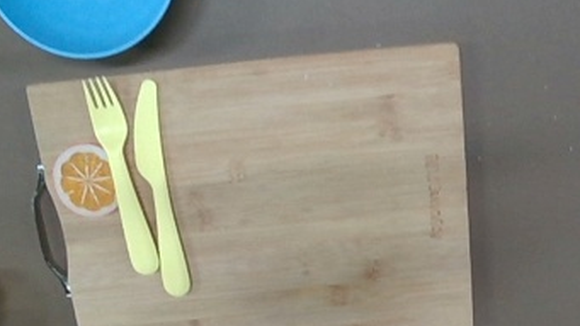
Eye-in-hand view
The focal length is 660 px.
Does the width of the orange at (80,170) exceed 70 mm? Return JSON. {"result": false}
